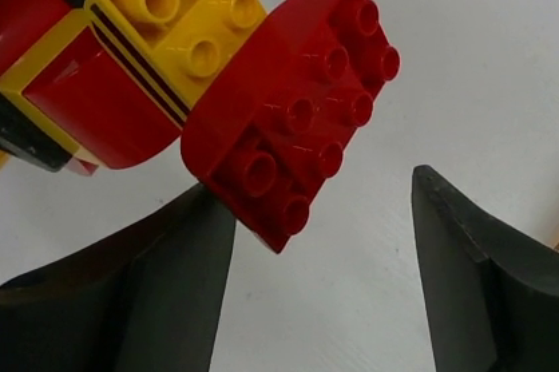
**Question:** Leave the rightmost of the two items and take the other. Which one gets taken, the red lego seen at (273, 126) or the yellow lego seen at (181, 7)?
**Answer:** the yellow lego

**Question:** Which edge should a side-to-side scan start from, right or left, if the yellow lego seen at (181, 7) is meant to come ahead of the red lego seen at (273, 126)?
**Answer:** left

